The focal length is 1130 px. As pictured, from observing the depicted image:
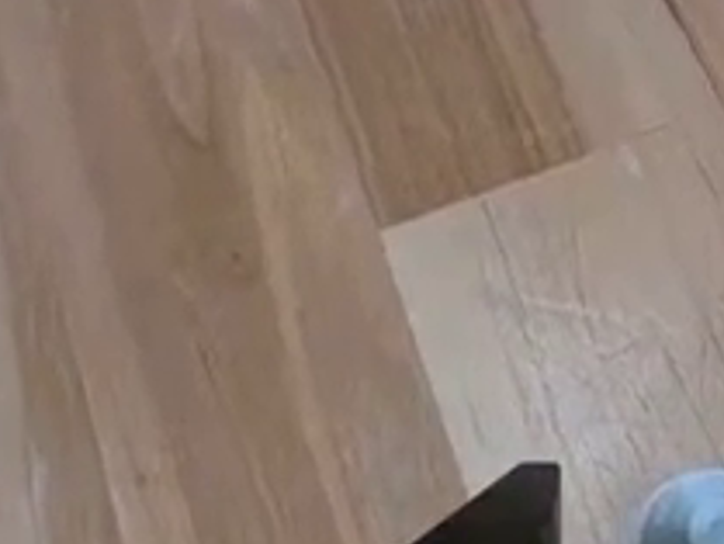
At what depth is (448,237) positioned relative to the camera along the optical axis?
158 millimetres

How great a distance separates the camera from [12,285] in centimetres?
17.3

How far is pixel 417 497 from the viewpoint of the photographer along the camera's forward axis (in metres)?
0.15

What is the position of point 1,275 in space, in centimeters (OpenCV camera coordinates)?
(-4.8, 0.1, 17.3)

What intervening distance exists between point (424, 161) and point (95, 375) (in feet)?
0.17

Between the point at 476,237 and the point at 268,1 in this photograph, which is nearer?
the point at 476,237

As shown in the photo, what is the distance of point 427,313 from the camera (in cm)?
15.5

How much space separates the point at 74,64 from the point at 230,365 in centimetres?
5.5

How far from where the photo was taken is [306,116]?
171 millimetres

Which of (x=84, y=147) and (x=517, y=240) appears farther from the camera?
(x=84, y=147)

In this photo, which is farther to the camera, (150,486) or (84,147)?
(84,147)

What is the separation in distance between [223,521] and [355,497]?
17 mm

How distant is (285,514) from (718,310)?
2.46 inches

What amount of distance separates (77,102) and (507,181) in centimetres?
6.6

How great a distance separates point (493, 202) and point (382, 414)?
0.03 meters

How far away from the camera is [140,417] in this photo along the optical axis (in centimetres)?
16.0

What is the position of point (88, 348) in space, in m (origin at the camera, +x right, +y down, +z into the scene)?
(-0.036, 0.011, 0.166)

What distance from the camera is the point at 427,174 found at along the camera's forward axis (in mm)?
162

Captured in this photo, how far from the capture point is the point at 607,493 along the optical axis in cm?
13.9

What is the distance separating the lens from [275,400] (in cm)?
15.6

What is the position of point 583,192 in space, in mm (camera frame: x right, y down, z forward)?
(31, -11, 155)
